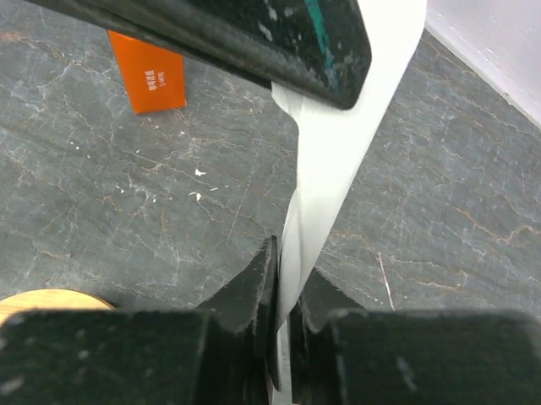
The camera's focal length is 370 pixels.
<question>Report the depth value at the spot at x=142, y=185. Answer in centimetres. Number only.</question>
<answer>36.4</answer>
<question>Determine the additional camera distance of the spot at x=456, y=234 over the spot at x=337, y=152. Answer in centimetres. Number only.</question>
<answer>34.3</answer>
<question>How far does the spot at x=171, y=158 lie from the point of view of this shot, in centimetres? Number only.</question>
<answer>37.6</answer>
